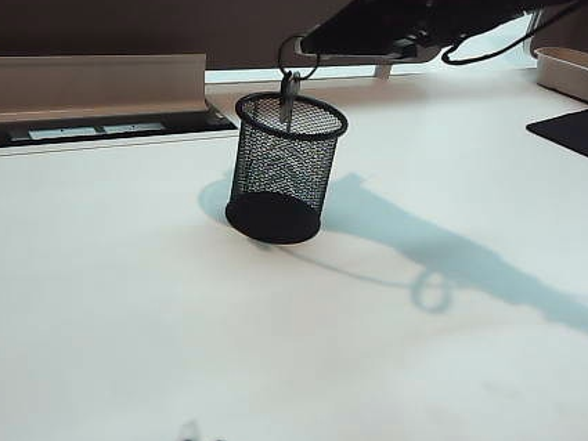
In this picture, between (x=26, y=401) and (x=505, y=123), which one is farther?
(x=505, y=123)

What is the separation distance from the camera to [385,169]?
26.51 inches

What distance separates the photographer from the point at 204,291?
445 mm

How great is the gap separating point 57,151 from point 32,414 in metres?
0.319

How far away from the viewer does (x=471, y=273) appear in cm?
52.5

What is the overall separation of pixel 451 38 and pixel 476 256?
19.5 cm

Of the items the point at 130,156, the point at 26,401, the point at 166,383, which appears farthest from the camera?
the point at 130,156

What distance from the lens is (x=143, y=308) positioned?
0.418m

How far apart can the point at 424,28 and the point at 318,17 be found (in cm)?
41.1

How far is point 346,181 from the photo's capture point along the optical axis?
63.5cm

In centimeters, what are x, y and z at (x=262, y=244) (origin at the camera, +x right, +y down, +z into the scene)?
(-2.6, 1.9, 51.0)

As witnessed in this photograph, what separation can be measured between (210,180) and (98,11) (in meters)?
0.249

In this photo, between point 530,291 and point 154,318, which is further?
point 530,291

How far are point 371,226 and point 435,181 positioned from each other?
0.138m

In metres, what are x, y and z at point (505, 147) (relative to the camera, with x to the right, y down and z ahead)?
(0.259, -0.090, 0.787)

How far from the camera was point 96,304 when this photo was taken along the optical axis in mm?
412

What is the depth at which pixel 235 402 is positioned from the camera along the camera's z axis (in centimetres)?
36.2

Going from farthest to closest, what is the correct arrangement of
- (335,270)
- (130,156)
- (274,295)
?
(130,156)
(335,270)
(274,295)

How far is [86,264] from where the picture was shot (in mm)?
447

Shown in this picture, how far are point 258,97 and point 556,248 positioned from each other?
0.304 meters

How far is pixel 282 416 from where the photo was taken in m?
0.359

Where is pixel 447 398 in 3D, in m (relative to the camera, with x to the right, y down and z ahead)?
(0.095, 0.110, 0.396)

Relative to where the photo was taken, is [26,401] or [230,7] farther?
[230,7]
